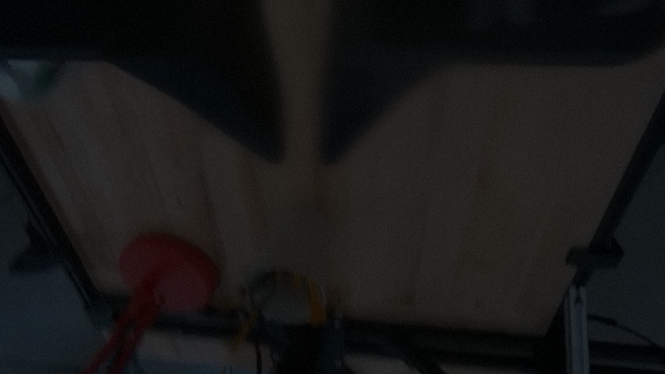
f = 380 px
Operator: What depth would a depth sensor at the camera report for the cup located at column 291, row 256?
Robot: 387 mm.
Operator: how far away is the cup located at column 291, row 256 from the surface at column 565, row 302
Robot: 384 mm.
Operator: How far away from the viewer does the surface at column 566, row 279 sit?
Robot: 493 mm.
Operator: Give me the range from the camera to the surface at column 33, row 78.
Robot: 334 mm.
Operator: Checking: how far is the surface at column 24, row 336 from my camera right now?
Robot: 2476 mm.
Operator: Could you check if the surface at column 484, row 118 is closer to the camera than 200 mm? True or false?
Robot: False.
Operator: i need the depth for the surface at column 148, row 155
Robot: 470 mm.
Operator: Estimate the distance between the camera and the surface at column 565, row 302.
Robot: 511 mm.
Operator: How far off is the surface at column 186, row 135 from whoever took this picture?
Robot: 446 mm.
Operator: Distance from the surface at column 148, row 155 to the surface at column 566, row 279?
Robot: 553 mm.
